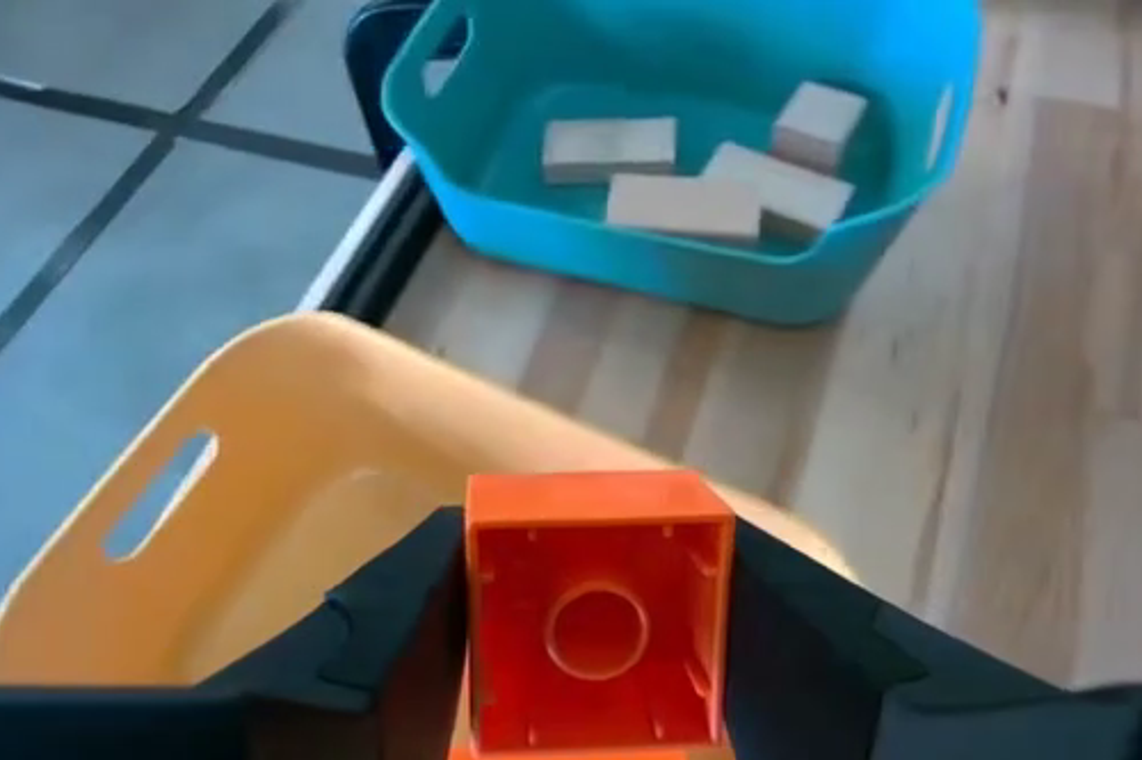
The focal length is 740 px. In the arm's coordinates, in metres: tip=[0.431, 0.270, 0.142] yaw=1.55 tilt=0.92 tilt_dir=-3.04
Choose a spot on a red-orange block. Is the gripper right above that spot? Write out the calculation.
Red-orange block: at (597, 640)
Going straight down, the gripper lands at: (590, 547)
Offset right in the image ≈ 0.001 m
Offset up in the image ≈ -0.017 m
Image right, in the arm's axes = (cos(yaw), sin(yaw)) = (cos(1.55), sin(1.55)) = (0.021, 1.000)
Image up, in the arm's axes = (-sin(yaw), cos(yaw)) = (-1.000, 0.021)
Move = offset right × image right + offset up × image up = 0.001 × (0.021, 1.000) + (-0.017) × (-1.000, 0.021) = (0.017, 0.001) m
New position = tip + move = (0.431, 0.270) + (0.017, 0.001) = (0.448, 0.271) m
Distance to move = √(0.017² + 0.001²) = 0.017 m
Lined up (within 0.02 m)? 0.017 < 0.02, so yes
